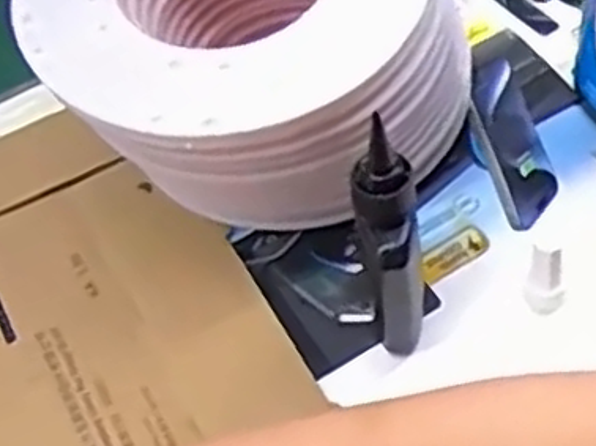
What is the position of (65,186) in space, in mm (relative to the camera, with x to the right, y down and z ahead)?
(-125, -20, 559)

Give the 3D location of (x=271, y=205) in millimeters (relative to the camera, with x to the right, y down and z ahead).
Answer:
(-13, -8, 497)

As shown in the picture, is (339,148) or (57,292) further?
(57,292)

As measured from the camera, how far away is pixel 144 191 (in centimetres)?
55.2

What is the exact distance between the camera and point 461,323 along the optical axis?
0.51m

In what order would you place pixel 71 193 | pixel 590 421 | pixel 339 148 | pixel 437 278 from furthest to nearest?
pixel 71 193 > pixel 437 278 > pixel 339 148 > pixel 590 421

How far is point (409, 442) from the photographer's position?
32.9 centimetres

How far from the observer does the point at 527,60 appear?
1.876 feet

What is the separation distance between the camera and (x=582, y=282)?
515 mm

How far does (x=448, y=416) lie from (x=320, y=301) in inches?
6.66

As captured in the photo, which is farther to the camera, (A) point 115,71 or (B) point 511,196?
(B) point 511,196

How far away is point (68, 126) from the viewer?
1.885 feet

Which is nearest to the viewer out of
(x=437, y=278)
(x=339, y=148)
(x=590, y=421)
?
(x=590, y=421)

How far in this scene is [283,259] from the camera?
525 mm

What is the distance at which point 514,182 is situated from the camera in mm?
529

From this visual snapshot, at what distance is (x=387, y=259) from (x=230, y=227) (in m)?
0.14

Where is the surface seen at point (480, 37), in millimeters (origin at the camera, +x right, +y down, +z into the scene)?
(109, -111, 596)

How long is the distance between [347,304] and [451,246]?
63 mm

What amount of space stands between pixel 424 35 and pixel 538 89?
5.12 inches

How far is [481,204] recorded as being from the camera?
1.711 feet

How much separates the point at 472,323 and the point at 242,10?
0.22 metres

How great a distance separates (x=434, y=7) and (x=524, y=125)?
0.12 meters
